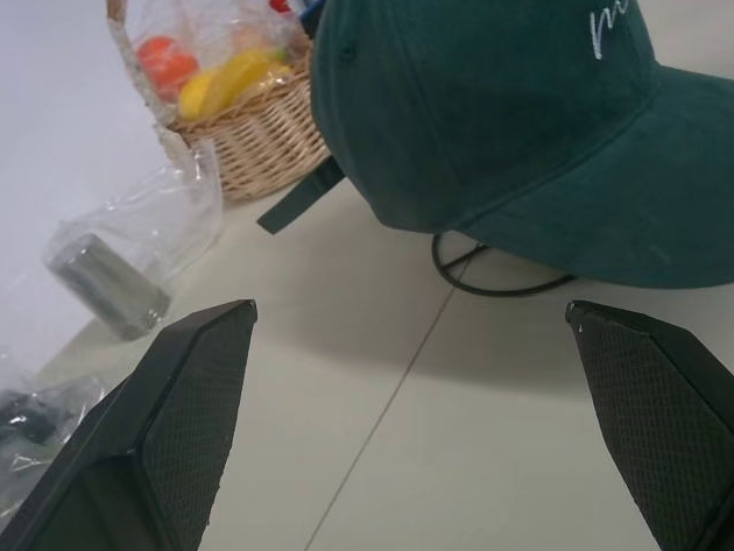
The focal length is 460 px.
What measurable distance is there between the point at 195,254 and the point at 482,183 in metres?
0.391

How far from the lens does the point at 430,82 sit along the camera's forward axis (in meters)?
0.171

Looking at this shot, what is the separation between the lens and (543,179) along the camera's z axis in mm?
190

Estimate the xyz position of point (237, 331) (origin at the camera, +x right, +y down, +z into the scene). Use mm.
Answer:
(-26, 11, 91)

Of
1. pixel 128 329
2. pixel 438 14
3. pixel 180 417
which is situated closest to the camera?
pixel 180 417

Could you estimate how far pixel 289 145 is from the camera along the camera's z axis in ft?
1.721

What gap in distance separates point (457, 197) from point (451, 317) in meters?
0.117

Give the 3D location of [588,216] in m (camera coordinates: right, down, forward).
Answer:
(0.090, -0.024, 0.186)

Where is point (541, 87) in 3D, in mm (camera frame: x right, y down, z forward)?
(66, -72, 174)

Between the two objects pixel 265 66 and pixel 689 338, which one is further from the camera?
pixel 265 66

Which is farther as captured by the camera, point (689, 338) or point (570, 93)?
point (570, 93)

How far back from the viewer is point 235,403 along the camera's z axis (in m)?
0.089

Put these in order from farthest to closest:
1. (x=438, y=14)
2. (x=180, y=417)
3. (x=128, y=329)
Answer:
(x=128, y=329) → (x=438, y=14) → (x=180, y=417)

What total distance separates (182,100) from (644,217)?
0.501 m

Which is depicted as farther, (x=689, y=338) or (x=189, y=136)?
(x=189, y=136)

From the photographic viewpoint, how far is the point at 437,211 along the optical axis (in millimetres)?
201

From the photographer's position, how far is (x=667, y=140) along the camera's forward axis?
0.189 m

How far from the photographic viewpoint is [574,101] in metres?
0.180

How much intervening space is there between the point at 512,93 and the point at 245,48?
448 millimetres

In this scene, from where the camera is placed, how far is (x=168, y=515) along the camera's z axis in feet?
0.200

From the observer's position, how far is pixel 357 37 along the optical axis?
6.89 inches

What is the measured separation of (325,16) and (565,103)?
0.329ft
